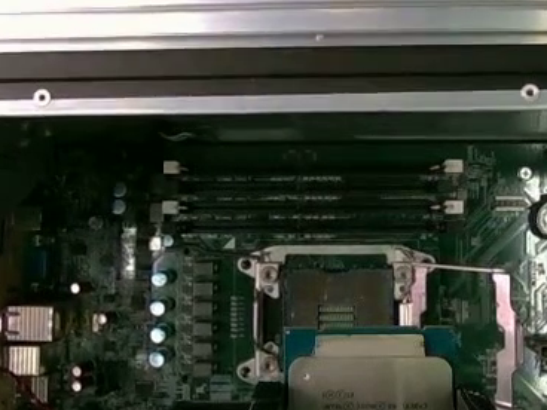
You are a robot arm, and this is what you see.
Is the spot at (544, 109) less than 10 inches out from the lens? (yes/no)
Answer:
Yes
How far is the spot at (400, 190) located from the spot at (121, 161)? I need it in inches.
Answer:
5.9 inches
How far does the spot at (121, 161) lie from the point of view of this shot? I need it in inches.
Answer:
12.8 inches
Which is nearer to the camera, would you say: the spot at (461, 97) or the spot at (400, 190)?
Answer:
The spot at (461, 97)
